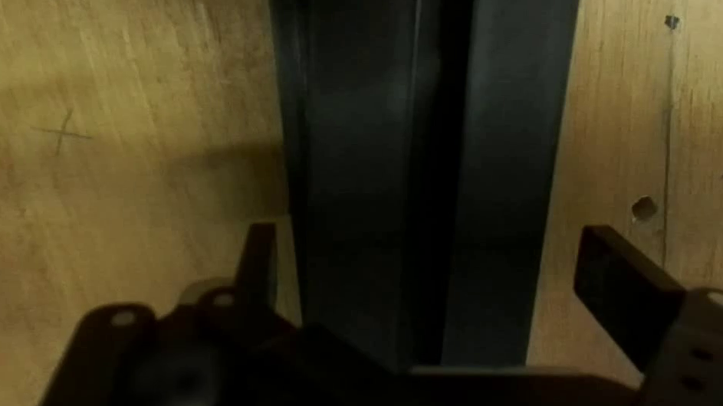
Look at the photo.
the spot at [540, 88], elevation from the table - 5.6 cm
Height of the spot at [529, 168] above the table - 5.6 cm
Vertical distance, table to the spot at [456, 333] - 5.5 cm
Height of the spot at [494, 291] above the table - 5.5 cm
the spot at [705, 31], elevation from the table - 0.0 cm
